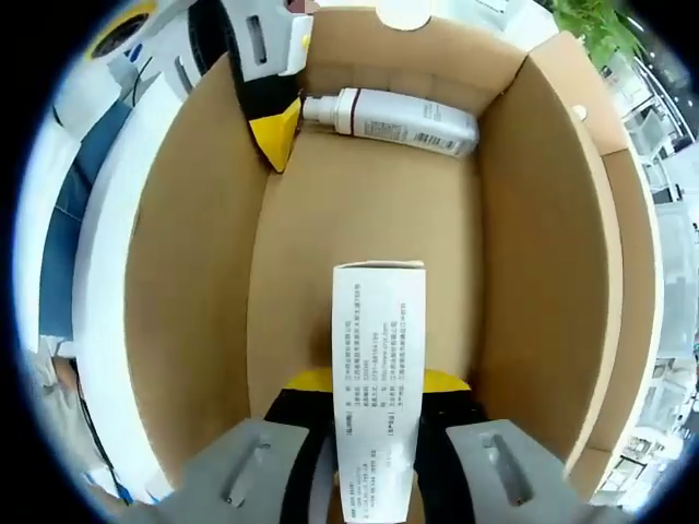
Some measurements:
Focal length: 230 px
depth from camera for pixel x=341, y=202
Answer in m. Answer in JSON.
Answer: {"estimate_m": 0.134}
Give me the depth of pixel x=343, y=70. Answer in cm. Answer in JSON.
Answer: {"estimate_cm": 10.4}
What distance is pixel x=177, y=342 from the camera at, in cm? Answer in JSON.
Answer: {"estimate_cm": 6.4}
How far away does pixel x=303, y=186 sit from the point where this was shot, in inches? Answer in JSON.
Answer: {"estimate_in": 5.3}
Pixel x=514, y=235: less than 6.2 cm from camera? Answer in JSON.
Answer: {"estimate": false}
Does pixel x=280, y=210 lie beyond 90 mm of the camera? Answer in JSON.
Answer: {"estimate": true}
